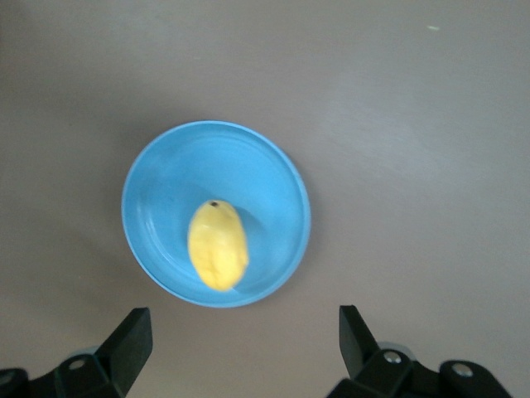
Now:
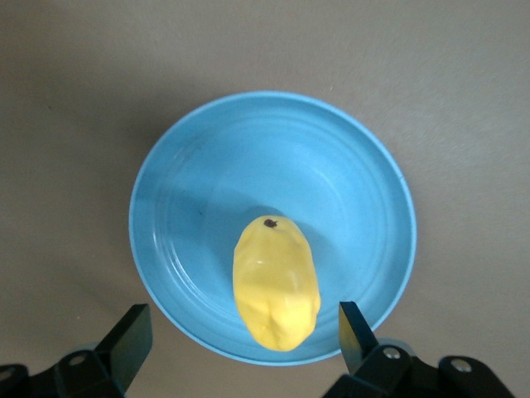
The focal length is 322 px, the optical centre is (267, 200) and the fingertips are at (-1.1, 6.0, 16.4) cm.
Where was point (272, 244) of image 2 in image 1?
[214, 216]
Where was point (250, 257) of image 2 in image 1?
[199, 224]
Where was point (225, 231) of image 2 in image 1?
[188, 213]
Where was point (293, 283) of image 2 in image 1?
[225, 240]
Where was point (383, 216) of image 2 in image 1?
[290, 203]
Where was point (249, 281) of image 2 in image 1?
[198, 239]
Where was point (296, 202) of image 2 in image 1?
[235, 193]
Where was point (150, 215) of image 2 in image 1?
[137, 200]
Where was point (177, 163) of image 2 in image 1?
[157, 165]
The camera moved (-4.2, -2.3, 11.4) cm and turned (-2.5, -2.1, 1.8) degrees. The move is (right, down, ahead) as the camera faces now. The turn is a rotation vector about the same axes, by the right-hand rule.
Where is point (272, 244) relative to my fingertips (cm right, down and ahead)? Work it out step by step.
In image 1: (214, 216)
Lens distortion: small
Without the rotation = (214, 216) rotated by (2.5, 2.1, -1.8) degrees = (226, 203)
Disparity in x = 226 - 272 = -46 px
Pixels from centre = 226 - 267 = -41 px
Depth = (focal length × move right - pixels from centre × move ahead) / disparity = (322 × (-4.2) - (-41) × 11.4) / (-46) = (-1352.4 - (-467.4)) / (-46) = -885 / (-46) = 19.2 cm
Right of the camera = (x - centre x) × depth / focal length = (272 - 267) × 19.2 / 322 = 0.3 cm
Down from the camera = (y - centre y) × depth / focal length = (244 - 200) × 19.2 / 322 = 2.6 cm
Offset = (right, down, depth) - fingertips = (0.3, 2.6, 19.2) - (-1.1, 6.0, 16.4) = (1.4, -3.4, 2.8) cm
Between the fingers? no
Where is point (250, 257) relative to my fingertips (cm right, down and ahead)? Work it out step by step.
In image 1: (199, 224)
Lens distortion: small
Without the rotation = (199, 224) rotated by (2.5, 2.1, -1.8) degrees = (212, 212)
Disparity in y = 212 - 257 = -45 px
Pixels from centre = 212 - 200 = 12 px
Depth = (focal length × move down - pixels from centre × move ahead) / disparity = (322 × (-2.3) - 12 × 11.4) / (-45) = (-740.6 - 136.8) / (-45) = -877.4 / (-45) = 19.5 cm
Right of the camera = (x - centre x) × depth / focal length = (250 - 267) × 19.5 / 322 = -1.0 cm
Down from the camera = (y - centre y) × depth / focal length = (257 - 200) × 19.5 / 322 = 3.5 cm
Offset = (right, down, depth) - fingertips = (-1.0, 3.5, 19.5) - (-1.1, 6.0, 16.4) = (0.1, -2.5, 3.1) cm
Between the fingers? no
